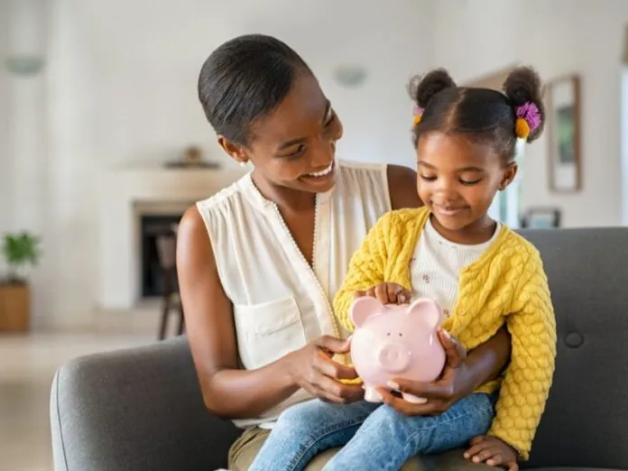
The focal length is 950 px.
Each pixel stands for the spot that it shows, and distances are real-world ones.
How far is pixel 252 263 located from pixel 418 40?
7.00 meters

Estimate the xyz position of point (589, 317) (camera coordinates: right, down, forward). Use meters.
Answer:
(0.53, 0.16, 1.80)

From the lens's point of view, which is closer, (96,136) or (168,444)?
(168,444)

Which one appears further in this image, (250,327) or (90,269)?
(90,269)

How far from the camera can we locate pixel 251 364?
1634mm

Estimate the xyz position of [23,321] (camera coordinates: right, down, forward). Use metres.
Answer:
(-2.45, 0.72, 7.95)

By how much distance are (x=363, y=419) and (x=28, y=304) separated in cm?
710

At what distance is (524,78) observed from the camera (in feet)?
4.83

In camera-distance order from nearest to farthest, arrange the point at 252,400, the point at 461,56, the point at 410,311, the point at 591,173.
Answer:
1. the point at 410,311
2. the point at 252,400
3. the point at 591,173
4. the point at 461,56

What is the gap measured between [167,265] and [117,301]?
174 centimetres

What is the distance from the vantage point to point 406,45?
832cm

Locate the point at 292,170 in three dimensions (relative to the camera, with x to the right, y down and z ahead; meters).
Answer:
(-0.03, -0.10, 1.52)

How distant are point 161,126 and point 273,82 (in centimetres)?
674

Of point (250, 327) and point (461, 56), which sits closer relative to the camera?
point (250, 327)

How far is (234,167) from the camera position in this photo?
809cm

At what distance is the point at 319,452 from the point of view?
1344mm

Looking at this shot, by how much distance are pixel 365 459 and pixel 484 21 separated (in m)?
6.23

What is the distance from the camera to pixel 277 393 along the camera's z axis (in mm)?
1474

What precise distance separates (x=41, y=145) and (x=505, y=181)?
7232mm

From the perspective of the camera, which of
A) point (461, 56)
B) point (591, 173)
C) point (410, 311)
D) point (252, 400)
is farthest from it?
point (461, 56)

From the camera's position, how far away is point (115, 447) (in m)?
1.59

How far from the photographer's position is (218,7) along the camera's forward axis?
820cm

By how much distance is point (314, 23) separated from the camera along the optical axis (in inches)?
322
